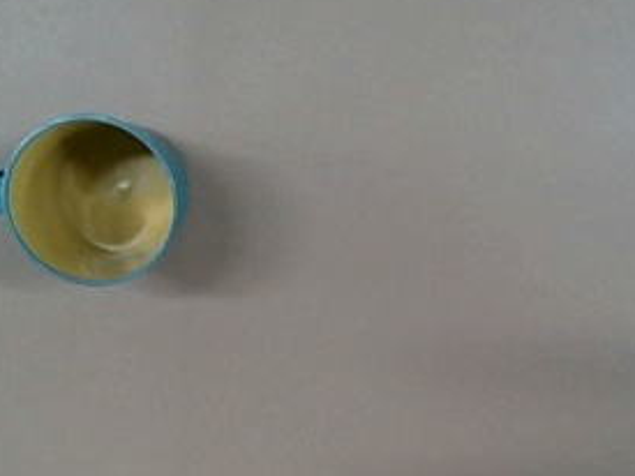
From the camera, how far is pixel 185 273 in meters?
0.54

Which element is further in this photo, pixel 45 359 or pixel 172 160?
pixel 45 359

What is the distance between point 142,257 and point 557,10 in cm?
27.6

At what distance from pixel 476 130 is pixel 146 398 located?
25.5cm

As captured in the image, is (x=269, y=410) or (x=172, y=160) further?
(x=269, y=410)

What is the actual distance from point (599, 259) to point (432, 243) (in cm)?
10.3

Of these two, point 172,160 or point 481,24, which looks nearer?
point 172,160

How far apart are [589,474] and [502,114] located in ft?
0.77

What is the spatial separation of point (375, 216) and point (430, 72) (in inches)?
3.43

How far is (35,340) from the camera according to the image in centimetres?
53.8

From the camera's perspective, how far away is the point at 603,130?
0.54 metres

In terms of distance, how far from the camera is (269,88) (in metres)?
0.53

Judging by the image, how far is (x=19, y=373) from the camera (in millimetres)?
540

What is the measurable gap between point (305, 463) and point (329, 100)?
22.2 centimetres

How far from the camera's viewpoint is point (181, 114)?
0.53 m

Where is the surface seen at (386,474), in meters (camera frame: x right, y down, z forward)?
(0.044, 0.151, 0.556)

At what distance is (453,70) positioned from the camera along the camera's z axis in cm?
52.9

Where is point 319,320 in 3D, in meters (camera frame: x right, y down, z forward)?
(0.001, 0.051, 0.543)

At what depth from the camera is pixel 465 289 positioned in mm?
544

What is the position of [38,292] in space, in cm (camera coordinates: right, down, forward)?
(-16.7, 3.3, 53.5)

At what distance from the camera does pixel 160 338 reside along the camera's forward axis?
541 millimetres
